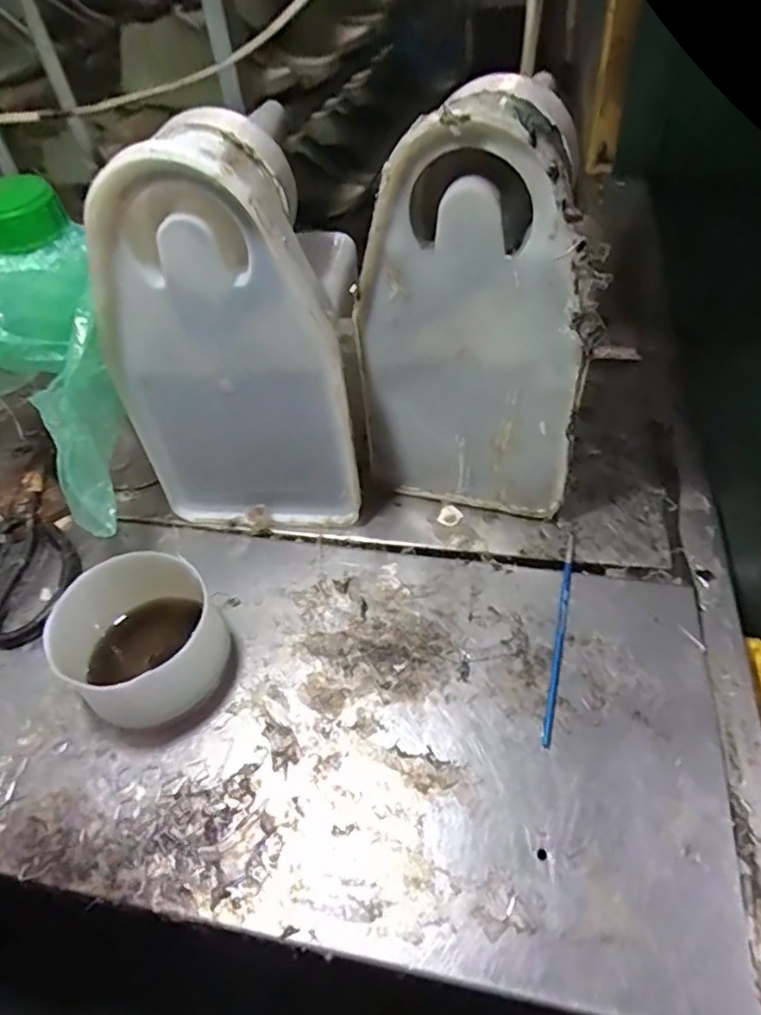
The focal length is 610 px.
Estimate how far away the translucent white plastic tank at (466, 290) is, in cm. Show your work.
Edge pixels: (490, 75), (513, 514)
True size ≈ 27.9 cm
Size in the image = √((513 − 490)² + (514 − 75)²) = 440 px
Depth = focal length × true size / size in the image = 610 × 27.9 / 440 = 38.7 cm
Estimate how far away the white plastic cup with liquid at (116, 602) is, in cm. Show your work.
Edge pixels: (43, 641), (232, 641)
True size ≈ 11.2 cm
Size in the image = 232 − 43 = 189 px
Depth = focal length × true size / size in the image = 610 × 11.2 / 189 = 36.1 cm
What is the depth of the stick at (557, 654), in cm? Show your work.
Edge pixels: (572, 536), (545, 749)
True size ≈ 13.5 cm
Size in the image = √((572 − 545)² + (749 − 536)²) = 215 px
Depth = focal length × true size / size in the image = 610 × 13.5 / 215 = 38.3 cm
